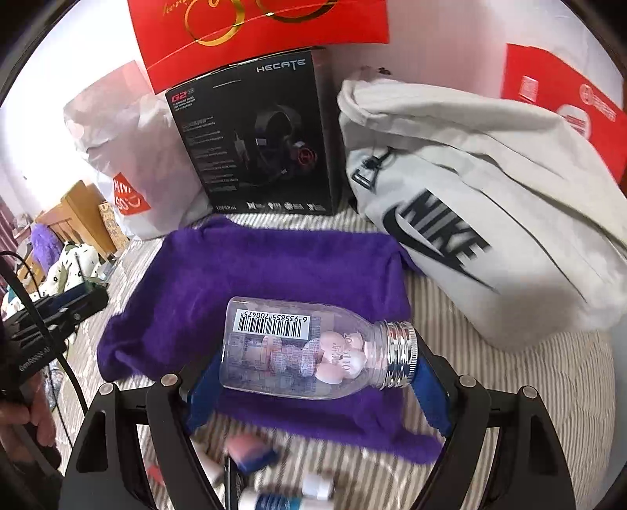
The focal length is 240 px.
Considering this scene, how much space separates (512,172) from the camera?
135mm

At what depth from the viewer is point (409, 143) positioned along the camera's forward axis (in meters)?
0.210

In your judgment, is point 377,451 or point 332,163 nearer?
point 377,451

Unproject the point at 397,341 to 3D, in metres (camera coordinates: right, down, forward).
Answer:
(0.031, 0.030, 0.089)

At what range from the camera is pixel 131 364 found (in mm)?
194

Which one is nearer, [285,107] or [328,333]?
[328,333]

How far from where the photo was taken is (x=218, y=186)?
0.339 m

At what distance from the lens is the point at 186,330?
251 millimetres

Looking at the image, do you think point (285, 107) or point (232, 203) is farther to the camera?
point (232, 203)

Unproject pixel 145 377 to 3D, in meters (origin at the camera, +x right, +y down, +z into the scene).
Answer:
(-0.214, 0.136, 0.220)

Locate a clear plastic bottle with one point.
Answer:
[313,349]

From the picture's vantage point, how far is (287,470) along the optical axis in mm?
154

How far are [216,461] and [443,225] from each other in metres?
0.306

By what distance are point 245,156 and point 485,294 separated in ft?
1.039

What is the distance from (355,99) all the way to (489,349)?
28.2cm

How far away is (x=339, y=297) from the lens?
0.252 m

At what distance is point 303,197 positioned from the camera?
0.327 m

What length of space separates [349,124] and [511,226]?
17.9cm
